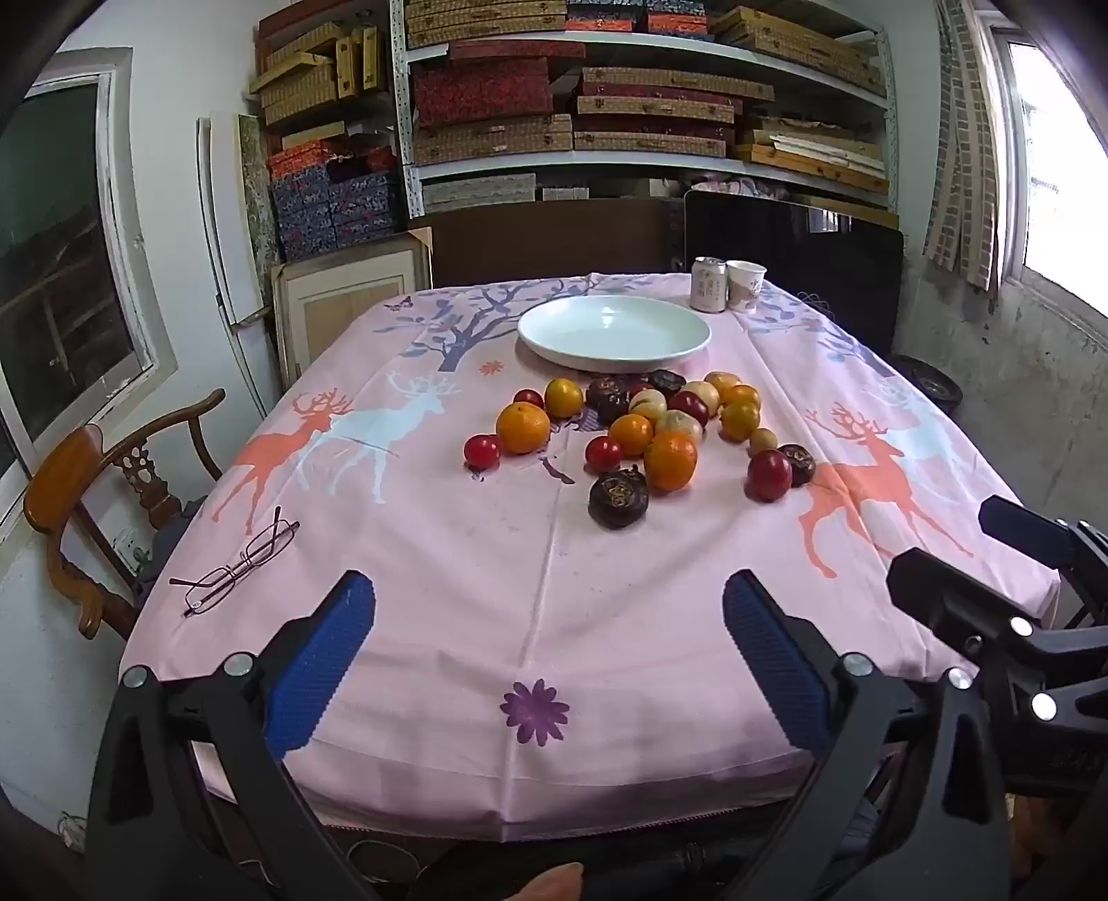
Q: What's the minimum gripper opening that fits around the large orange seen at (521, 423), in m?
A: 0.047 m.
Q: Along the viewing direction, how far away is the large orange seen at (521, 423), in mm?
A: 361 mm.
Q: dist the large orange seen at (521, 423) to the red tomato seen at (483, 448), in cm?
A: 3.9 cm.
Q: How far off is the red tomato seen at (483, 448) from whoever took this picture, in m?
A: 0.353 m.
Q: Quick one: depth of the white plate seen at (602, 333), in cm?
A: 57.8 cm.
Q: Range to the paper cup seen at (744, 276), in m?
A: 0.614 m.
